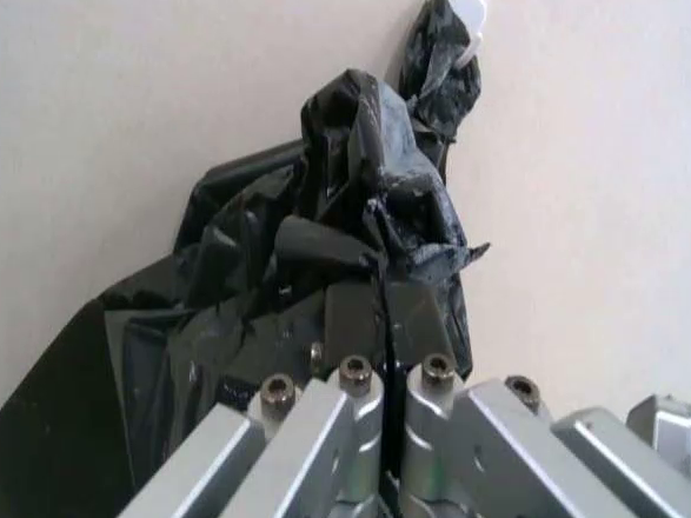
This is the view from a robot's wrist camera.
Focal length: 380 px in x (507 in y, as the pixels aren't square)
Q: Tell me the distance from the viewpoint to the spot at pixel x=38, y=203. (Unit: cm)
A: 26.2 centimeters
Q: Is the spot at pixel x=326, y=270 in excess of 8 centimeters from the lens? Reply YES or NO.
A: YES
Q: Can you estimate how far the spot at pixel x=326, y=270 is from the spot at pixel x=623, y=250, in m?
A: 0.580 meters
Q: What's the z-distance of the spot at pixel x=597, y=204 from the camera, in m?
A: 0.492 meters
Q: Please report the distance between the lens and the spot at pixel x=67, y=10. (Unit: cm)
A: 23.0 centimeters
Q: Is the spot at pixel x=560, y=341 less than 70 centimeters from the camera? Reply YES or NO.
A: YES
